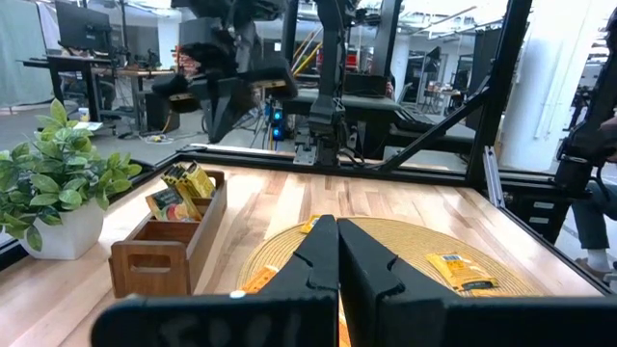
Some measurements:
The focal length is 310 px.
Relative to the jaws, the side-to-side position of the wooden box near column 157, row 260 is 17.0 cm left.
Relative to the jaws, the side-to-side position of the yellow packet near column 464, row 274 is 14.4 cm right.
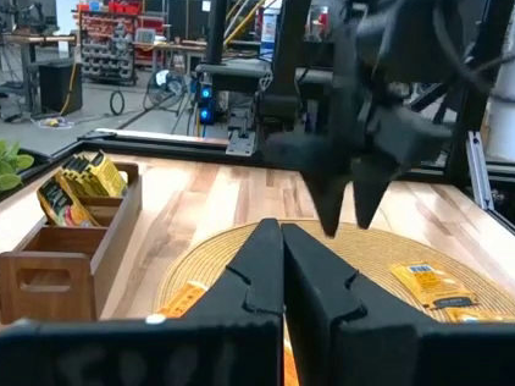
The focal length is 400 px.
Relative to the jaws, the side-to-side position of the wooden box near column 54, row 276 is 16.9 cm left.
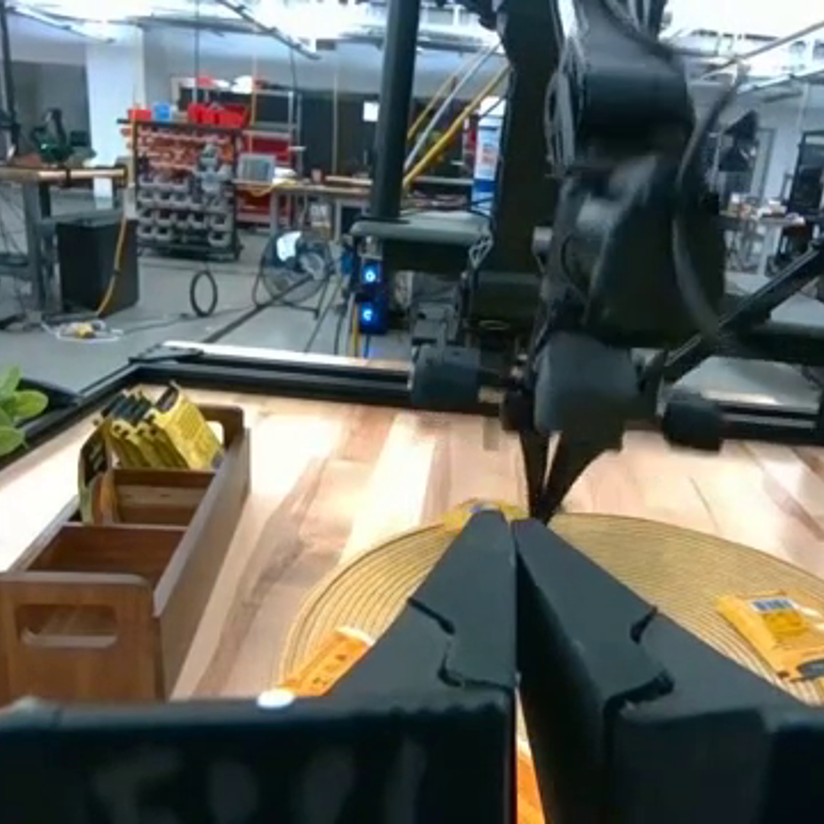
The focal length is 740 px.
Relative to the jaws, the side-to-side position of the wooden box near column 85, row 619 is 17.0 cm left.
